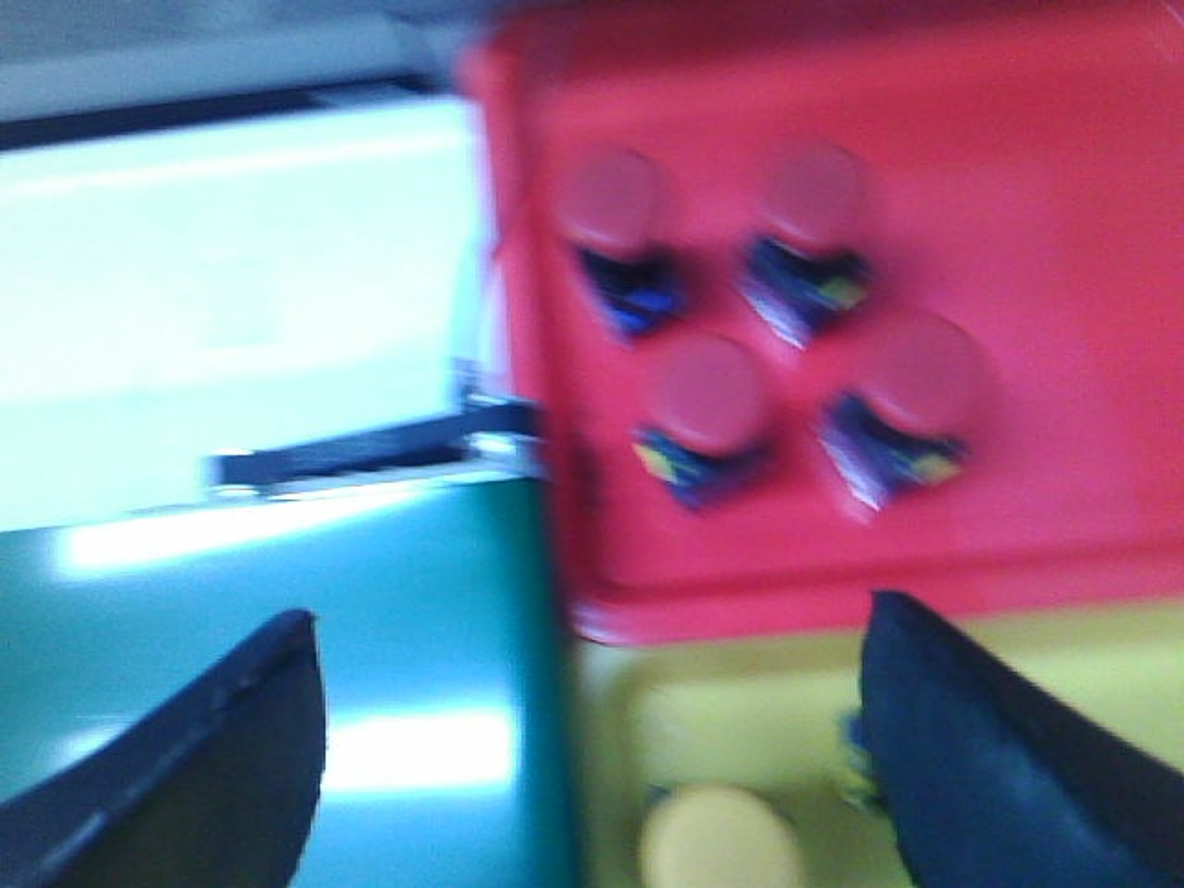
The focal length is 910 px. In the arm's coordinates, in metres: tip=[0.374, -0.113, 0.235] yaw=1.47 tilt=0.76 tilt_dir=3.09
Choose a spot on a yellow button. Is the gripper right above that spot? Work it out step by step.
Yellow button: at (709, 837)
Going straight down, the gripper lands at: (643, 759)
Gap right in the image ≈ 0.017 m
Gap up in the image ≈ -0.022 m
Image right, in the arm's axes = (cos(yaw), sin(yaw)) = (cos(1.47), sin(1.47)) = (0.101, 0.995)
Image up, in the arm's axes = (-sin(yaw), cos(yaw)) = (-0.995, 0.101)
Move = gap right × image right + gap up × image up = 0.017 × (0.101, 0.995) + (-0.022) × (-0.995, 0.101) = (0.024, 0.015) m
New position = tip + move = (0.374, -0.113) + (0.024, 0.015) = (0.398, -0.098) m
Distance to move = √(0.024² + 0.015²) = 0.028 m
Lined up (within 0.02 m)? 0.028 ≥ 0.02, so no
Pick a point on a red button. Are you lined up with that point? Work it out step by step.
Red button: at (709, 396)
Going straight down, the gripper lands at: (643, 759)
Gap right in the image ≈ 0.025 m
Gap up in the image ≈ 0.097 m
Image right, in the arm's axes = (cos(yaw), sin(yaw)) = (cos(1.47), sin(1.47)) = (0.101, 0.995)
Image up, in the arm's axes = (-sin(yaw), cos(yaw)) = (-0.995, 0.101)
Move = gap right × image right + gap up × image up = 0.025 × (0.101, 0.995) + 0.097 × (-0.995, 0.101) = (-0.094, 0.035) m
New position = tip + move = (0.374, -0.113) + (-0.094, 0.035) = (0.280, -0.078) m
Distance to move = √((-0.094)² + 0.035²) = 0.100 m
Lined up (within 0.02 m)? 0.100 ≥ 0.02, so no
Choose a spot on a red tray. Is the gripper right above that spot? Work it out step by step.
Red tray: at (1018, 128)
Going straight down, the gripper lands at: (643, 759)
Gap right in the image ≈ 0.166 m
Gap up in the image ≈ 0.242 m
Image right, in the arm's axes = (cos(yaw), sin(yaw)) = (cos(1.47), sin(1.47)) = (0.101, 0.995)
Image up, in the arm's axes = (-sin(yaw), cos(yaw)) = (-0.995, 0.101)
Move = gap right × image right + gap up × image up = 0.166 × (0.101, 0.995) + 0.242 × (-0.995, 0.101) = (-0.224, 0.190) m
New position = tip + move = (0.374, -0.113) + (-0.224, 0.190) = (0.150, 0.077) m
Distance to move = √((-0.224)² + 0.190²) = 0.294 m
Lined up (within 0.02 m)? 0.294 ≥ 0.02, so no
